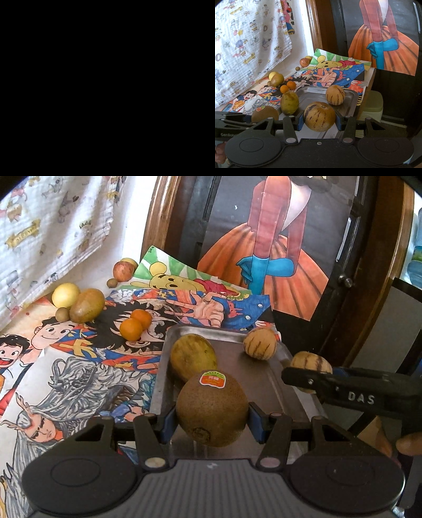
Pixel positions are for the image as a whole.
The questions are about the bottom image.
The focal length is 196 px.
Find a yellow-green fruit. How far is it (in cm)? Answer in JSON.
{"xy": [193, 357], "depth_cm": 20.7}
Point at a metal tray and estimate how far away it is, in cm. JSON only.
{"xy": [265, 384], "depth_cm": 26.1}
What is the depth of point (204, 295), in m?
0.42
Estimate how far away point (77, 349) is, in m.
0.22
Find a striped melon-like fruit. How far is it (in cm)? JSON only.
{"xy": [260, 343], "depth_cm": 28.0}
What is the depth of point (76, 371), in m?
0.19
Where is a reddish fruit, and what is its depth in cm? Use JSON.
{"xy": [122, 271], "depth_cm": 45.8}
